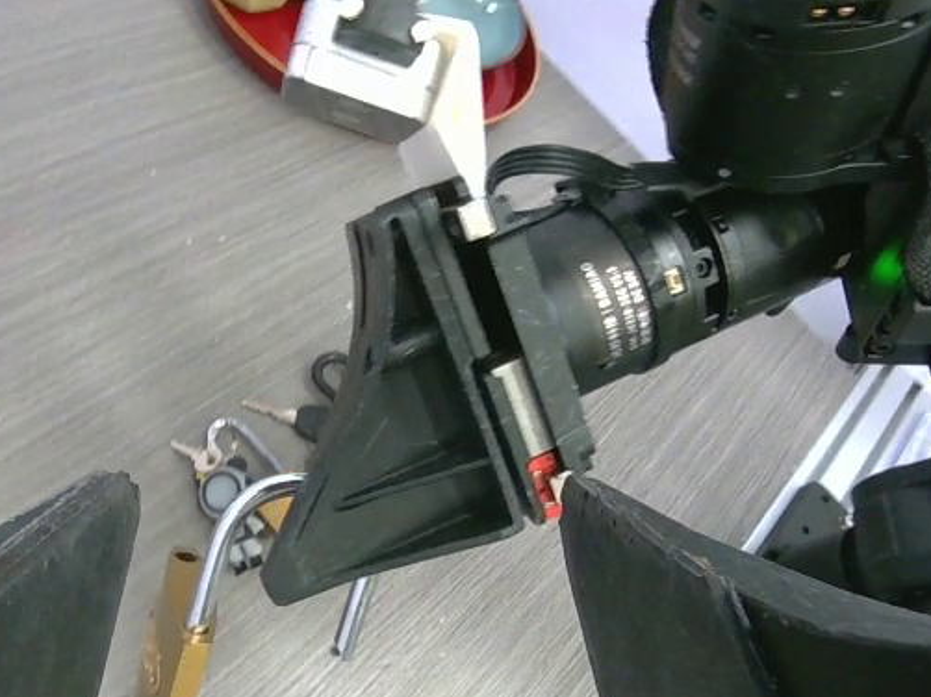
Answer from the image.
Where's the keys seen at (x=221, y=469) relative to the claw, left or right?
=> Confirmed: left.
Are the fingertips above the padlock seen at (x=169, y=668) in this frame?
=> Yes.
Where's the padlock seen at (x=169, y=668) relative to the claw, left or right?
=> Confirmed: left.
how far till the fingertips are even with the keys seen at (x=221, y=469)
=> 13.0 cm ahead.
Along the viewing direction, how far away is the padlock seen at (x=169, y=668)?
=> Depth: 23.1 cm.
